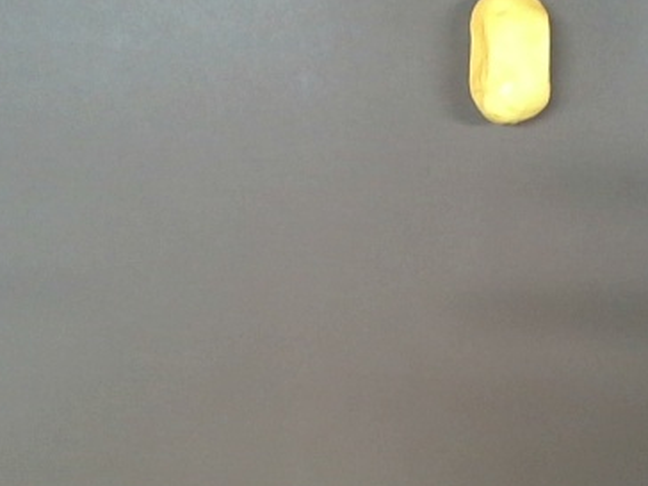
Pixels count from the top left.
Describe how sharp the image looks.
Slightly soft and blurry

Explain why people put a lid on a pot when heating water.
A lid traps heat and steam, so the water boils faster.

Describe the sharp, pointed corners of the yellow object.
It has rounded ends, not sharp corners

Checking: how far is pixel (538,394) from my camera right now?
About 56.0 cm from the camera.

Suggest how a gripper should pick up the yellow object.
Grip gently across its narrower sides

